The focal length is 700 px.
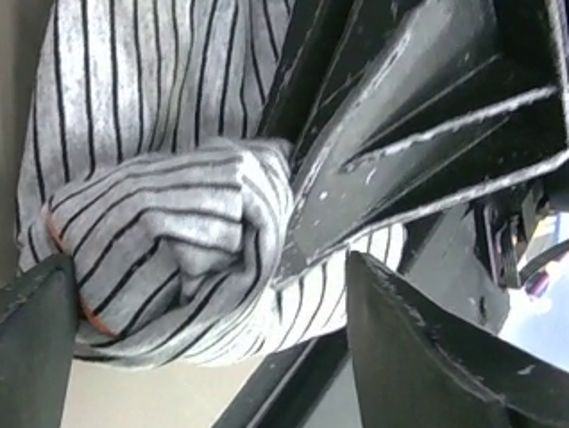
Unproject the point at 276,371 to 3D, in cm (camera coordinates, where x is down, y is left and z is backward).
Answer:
(6.0, 0.4, -27.2)

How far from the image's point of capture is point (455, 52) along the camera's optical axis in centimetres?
15.7

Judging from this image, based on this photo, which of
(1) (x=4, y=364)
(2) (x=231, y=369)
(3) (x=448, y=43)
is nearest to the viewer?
(1) (x=4, y=364)

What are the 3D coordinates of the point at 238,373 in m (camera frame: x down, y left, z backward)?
(0.052, 0.015, -0.232)

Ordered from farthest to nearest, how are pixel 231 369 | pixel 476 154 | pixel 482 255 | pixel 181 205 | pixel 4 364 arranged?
pixel 482 255, pixel 231 369, pixel 476 154, pixel 181 205, pixel 4 364

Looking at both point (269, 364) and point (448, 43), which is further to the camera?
point (269, 364)

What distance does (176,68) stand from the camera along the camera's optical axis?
0.163m

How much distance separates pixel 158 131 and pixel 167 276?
0.043 meters

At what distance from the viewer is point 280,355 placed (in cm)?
27.2

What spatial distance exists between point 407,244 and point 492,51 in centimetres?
18.0

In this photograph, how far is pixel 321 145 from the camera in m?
0.156

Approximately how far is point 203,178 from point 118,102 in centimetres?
3.7

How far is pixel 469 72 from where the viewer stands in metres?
0.162

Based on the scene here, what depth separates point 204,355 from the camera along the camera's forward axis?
148 mm

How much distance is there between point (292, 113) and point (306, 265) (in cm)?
3.8

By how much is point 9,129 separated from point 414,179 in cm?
9.7

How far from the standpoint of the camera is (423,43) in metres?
0.149

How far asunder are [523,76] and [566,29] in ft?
0.053

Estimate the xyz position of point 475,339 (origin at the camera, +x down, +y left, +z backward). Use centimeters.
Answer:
(1.7, -2.6, -10.0)

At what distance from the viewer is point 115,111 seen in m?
0.151

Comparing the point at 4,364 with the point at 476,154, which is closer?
the point at 4,364

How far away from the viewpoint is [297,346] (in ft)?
0.931
